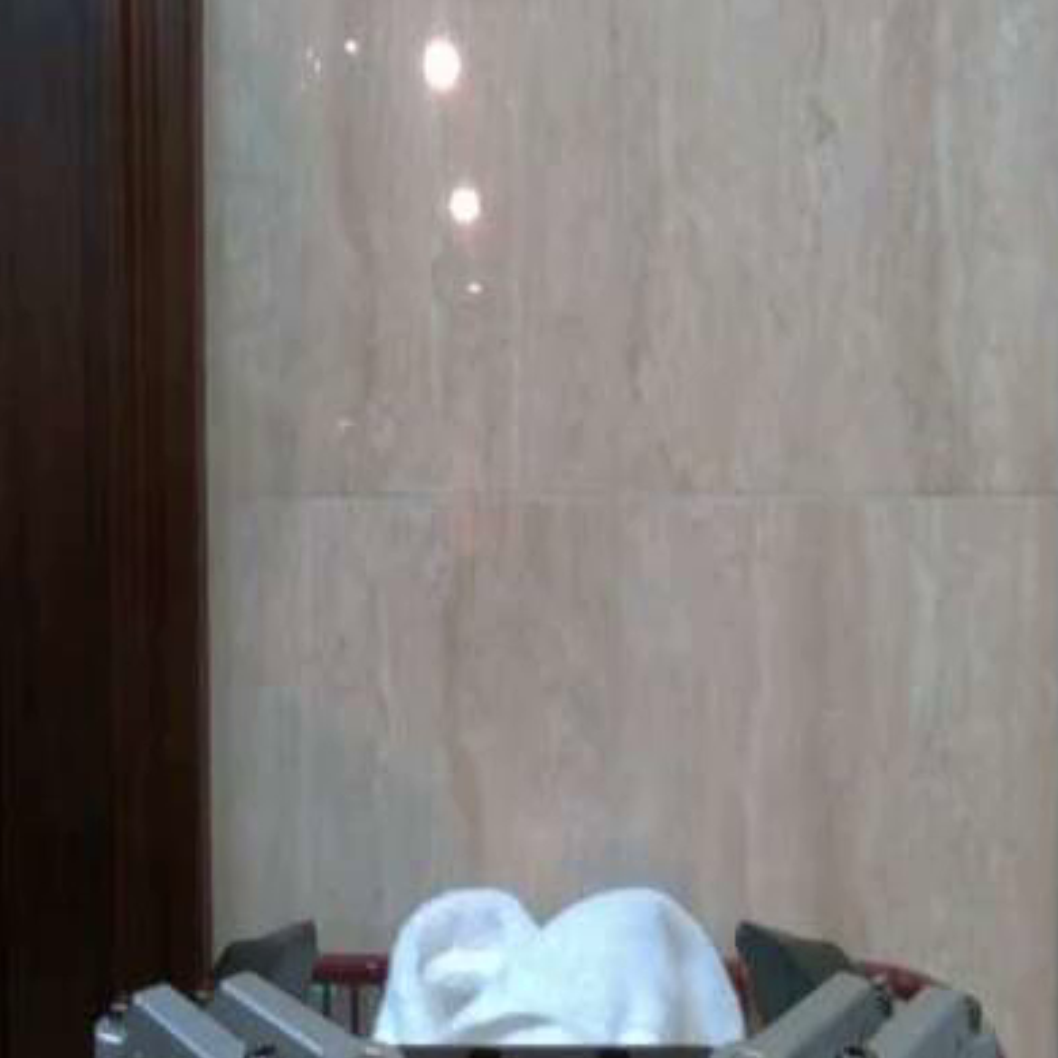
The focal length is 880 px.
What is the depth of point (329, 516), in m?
0.521
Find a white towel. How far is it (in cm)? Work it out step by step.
Position in the image: (554, 972)
Edge pixels: (392, 964), (723, 967)
Span in the image = √((723 − 392)² + (967 − 964)²) = 331 px
True span ≈ 16.5 cm
Distance = focal length × true span / span in the image = 880 × 16.5 / 331 = 43.9 cm
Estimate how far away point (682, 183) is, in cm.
51.6
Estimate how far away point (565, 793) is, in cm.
52.3
